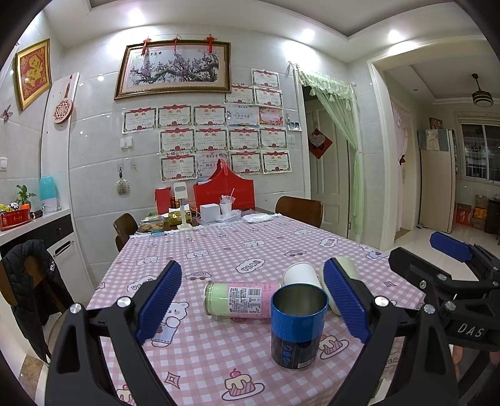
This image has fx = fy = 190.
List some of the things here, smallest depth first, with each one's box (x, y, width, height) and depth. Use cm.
1. blue metal can: [271, 284, 57, 85], 22.2 cm
2. pink and green can: [204, 281, 77, 38], 28.5 cm
3. white cup: [283, 262, 39, 27], 34.3 cm
4. brown chair: [113, 213, 25, 38], 89.8 cm
5. brown chair: [275, 196, 48, 32], 103.5 cm
6. small white box: [200, 204, 21, 19], 106.5 cm
7. white cup: [220, 203, 12, 12], 110.8 cm
8. framed blossom painting: [114, 40, 117, 60], 116.1 cm
9. red gift box: [155, 187, 16, 28], 117.4 cm
10. red gift box: [193, 159, 62, 51], 125.6 cm

